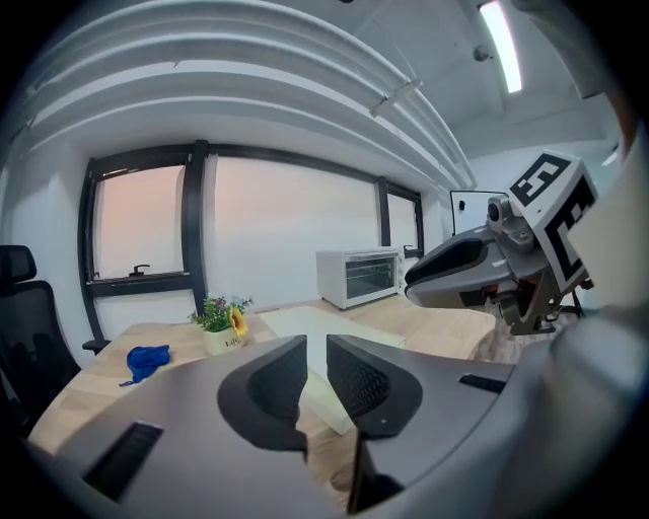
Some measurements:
is the point at [362, 191] nearer to camera compared to the point at [202, 216]
True or false? false
Not the pixel distance, the real one: how far is the point at [374, 174] from the point at [301, 220]? The distance is about 1.00m.
Which of the point at [301, 220] and the point at [374, 174] is at the front, depth-wise? The point at [301, 220] is in front.
